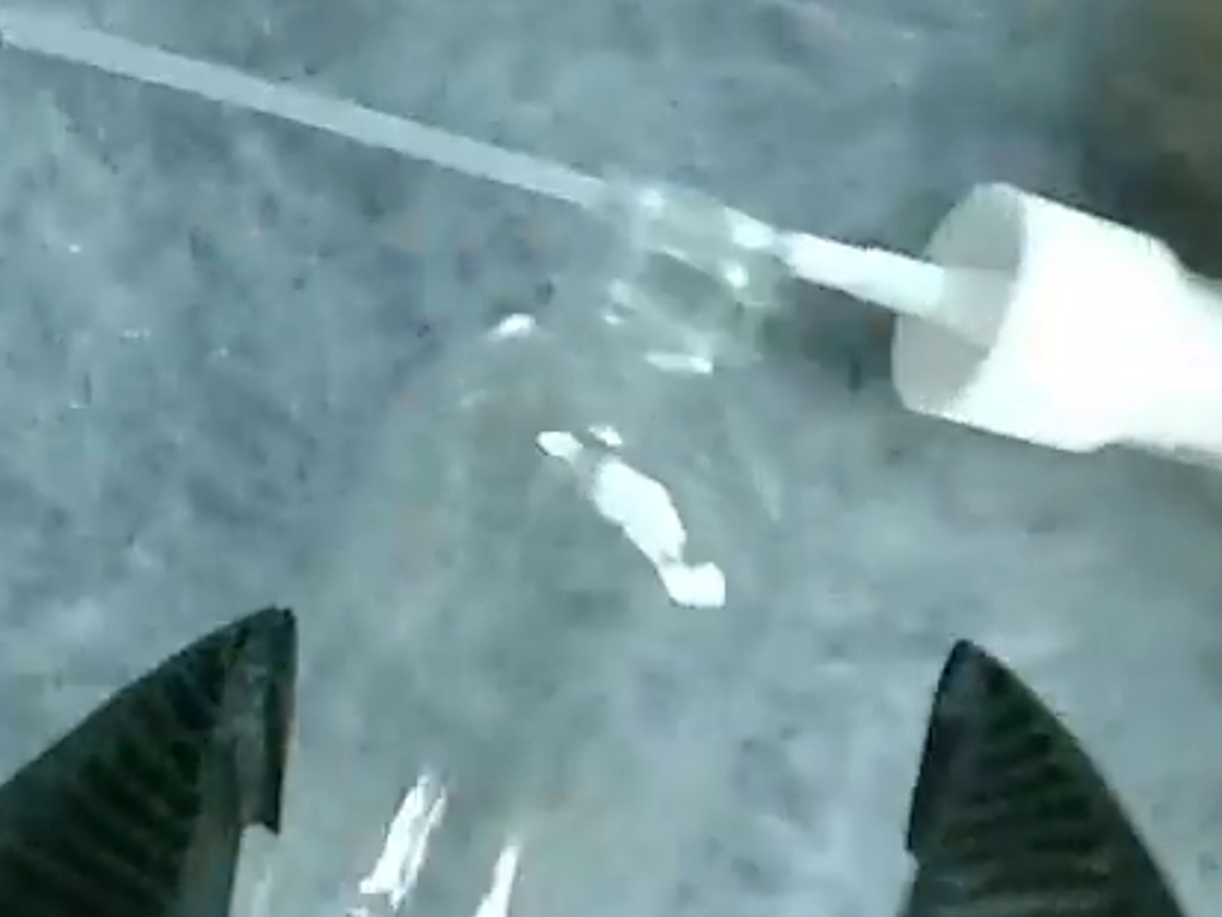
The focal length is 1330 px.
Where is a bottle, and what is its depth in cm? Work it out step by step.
Location: (548, 563)
Opposite edges: (299, 607), (687, 723)
Apparent span = √((687 - 299)² + (723 - 607)²) = 405 px
Physical span ≈ 4.5 cm
Depth = focal length · physical span / apparent span = 1330 · 4.5 / 405 = 14.8 cm
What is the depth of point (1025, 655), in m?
0.15
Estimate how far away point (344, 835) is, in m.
0.15
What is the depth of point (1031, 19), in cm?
13.3
